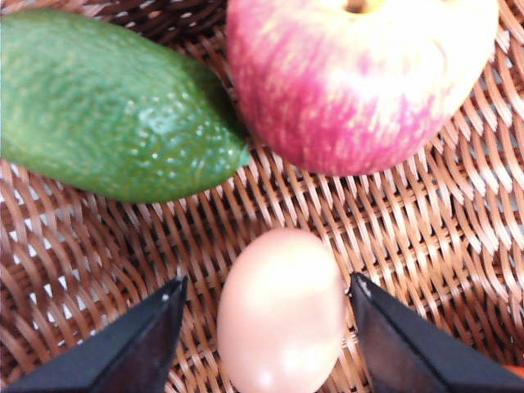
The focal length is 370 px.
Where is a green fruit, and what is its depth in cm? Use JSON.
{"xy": [113, 115], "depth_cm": 9.8}
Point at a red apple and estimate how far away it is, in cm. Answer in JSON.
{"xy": [345, 90], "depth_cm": 8.2}
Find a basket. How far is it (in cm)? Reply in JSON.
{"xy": [431, 225], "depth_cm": 15.4}
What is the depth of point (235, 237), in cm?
15.2
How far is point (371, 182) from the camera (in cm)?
15.3
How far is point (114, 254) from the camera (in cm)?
14.5
